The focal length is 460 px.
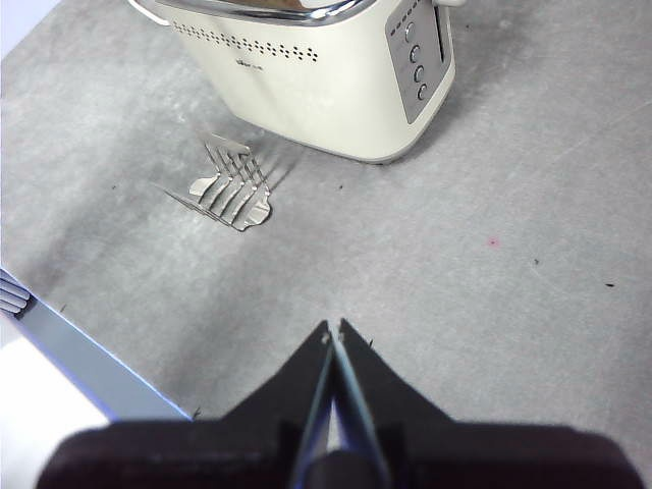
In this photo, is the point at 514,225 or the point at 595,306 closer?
the point at 595,306

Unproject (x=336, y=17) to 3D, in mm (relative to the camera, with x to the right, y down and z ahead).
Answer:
(2, -152, 312)

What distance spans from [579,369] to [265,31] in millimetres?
335

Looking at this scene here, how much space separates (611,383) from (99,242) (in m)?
0.514

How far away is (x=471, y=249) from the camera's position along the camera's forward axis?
1.275 feet

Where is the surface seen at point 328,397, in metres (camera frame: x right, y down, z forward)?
(-0.001, 0.037, 0.108)

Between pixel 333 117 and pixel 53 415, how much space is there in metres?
0.388

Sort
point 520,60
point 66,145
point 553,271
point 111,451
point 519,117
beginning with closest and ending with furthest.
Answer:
point 111,451, point 553,271, point 519,117, point 520,60, point 66,145

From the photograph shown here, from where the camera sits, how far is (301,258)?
0.437 m

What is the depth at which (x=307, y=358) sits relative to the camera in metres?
0.103

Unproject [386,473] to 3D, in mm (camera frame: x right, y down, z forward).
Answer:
(8, 34, 68)

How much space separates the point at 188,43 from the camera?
435 millimetres

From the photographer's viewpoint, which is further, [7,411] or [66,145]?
[66,145]

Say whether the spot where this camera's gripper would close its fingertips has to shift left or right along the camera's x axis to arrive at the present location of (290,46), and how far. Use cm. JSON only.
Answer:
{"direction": "left", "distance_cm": 3.4}

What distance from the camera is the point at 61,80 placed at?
2.385ft

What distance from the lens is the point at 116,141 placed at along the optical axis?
0.611m

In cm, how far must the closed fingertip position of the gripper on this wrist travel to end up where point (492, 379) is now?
25.2

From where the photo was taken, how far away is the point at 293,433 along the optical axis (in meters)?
0.069

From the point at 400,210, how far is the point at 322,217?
0.078 meters

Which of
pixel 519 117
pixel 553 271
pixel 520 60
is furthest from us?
pixel 520 60

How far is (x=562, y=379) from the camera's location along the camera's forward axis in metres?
0.322

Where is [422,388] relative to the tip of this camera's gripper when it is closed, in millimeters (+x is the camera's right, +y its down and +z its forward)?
(66, 81, 225)

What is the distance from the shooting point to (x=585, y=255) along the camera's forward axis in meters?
0.357

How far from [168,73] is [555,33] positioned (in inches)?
19.37

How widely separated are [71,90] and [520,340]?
2.358 ft

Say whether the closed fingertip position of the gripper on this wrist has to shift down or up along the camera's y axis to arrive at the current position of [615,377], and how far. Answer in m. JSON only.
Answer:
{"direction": "down", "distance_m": 0.062}
